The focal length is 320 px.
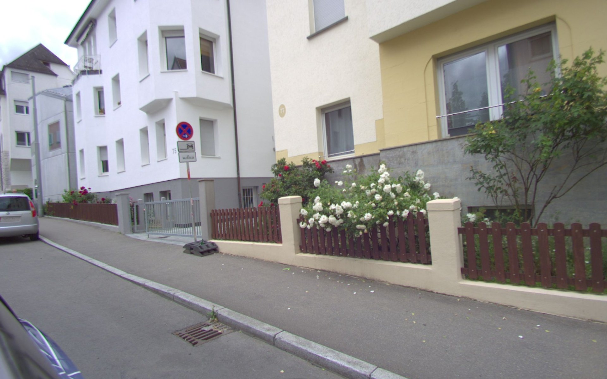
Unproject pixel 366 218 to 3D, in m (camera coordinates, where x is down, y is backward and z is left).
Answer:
(0.40, -4.37, -0.94)

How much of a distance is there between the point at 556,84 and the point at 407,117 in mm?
2358

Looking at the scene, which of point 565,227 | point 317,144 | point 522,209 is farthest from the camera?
point 317,144

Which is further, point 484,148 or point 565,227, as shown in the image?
point 484,148

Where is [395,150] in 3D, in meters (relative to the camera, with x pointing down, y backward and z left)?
(-0.74, -6.27, -1.91)

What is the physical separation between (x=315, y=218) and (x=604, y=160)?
401 cm

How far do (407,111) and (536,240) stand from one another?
3167mm

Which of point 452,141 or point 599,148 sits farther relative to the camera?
point 452,141

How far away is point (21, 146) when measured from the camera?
32315 millimetres

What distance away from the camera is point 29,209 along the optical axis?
10.4 meters

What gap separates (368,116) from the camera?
7.30 meters

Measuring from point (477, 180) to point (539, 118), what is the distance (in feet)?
4.87

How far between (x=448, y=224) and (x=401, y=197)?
2.51 feet

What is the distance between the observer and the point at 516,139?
4108 mm

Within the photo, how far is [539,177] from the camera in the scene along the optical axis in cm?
466

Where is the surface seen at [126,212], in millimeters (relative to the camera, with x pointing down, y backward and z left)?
(806, -10889, 5948)

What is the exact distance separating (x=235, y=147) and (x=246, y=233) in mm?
7245

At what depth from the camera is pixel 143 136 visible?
14.4m

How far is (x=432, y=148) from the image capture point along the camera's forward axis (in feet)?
19.0

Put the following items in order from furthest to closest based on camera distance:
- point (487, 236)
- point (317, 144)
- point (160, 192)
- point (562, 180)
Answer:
point (160, 192), point (317, 144), point (562, 180), point (487, 236)

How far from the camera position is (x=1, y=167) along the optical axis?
33625 millimetres

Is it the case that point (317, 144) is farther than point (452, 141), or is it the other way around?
point (317, 144)

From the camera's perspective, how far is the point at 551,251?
3.90 m
